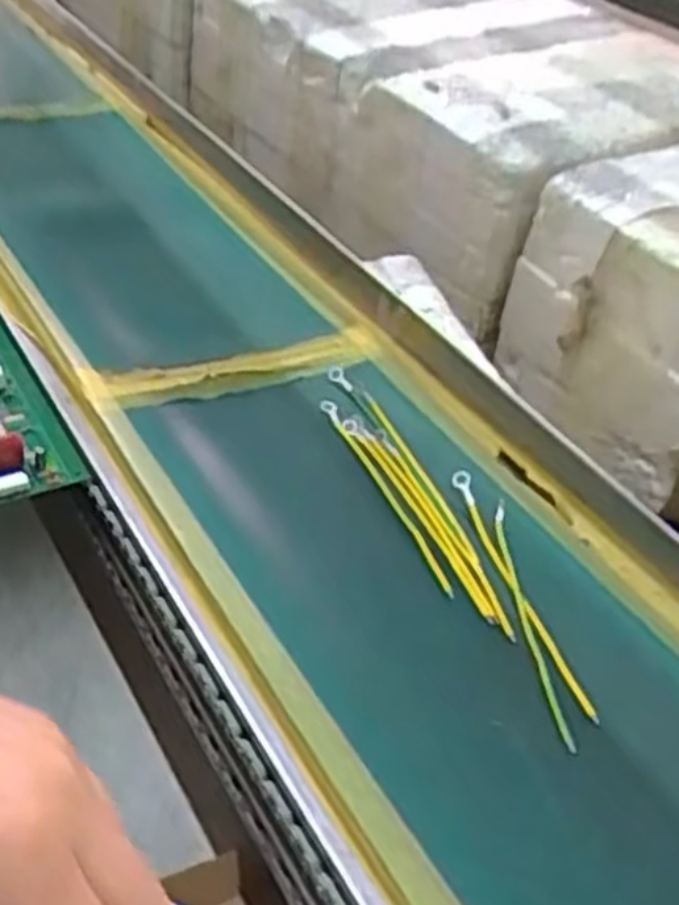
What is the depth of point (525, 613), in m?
0.417
